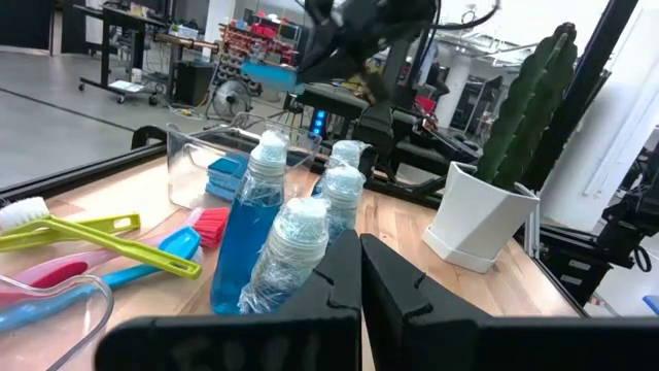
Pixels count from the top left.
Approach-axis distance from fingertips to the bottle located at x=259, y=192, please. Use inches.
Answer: 6.7 inches along the approach axis.
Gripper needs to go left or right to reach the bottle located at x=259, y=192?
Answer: Left for the bottle located at x=259, y=192.
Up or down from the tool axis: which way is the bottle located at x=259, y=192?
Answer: In the tool frame, pointing straight at the bottle located at x=259, y=192 requires the gripper to move down.
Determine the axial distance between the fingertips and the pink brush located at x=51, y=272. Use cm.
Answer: Around 13.6 centimetres forward.
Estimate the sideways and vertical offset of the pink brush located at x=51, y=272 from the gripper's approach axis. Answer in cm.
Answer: The alignment correction needed for the pink brush located at x=51, y=272 in the gripper's frame is 24.4 centimetres left and 10.4 centimetres down.
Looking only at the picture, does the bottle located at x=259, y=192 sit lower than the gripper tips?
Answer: No.
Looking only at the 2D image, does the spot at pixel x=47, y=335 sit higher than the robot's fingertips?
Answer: No.
